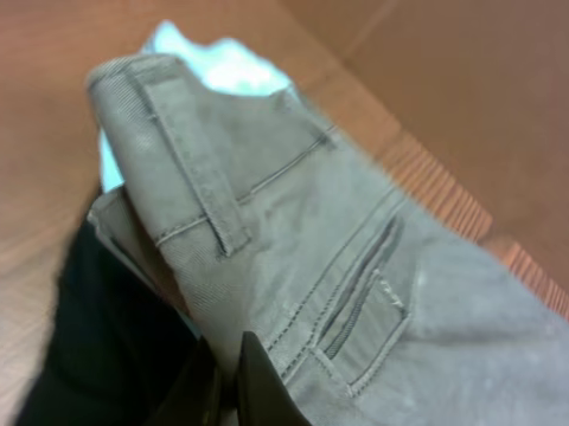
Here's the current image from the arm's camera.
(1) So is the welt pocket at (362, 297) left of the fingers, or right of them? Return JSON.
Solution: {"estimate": "right"}
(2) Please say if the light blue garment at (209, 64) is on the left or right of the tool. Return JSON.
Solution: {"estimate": "left"}
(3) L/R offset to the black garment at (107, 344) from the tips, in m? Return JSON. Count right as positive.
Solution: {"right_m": -0.060}
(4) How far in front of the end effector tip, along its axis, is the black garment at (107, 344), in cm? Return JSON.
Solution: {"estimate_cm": 7.2}
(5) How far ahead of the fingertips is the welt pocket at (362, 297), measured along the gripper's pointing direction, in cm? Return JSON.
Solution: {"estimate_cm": 10.3}
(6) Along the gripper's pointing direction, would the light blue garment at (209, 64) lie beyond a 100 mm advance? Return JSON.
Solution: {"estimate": true}
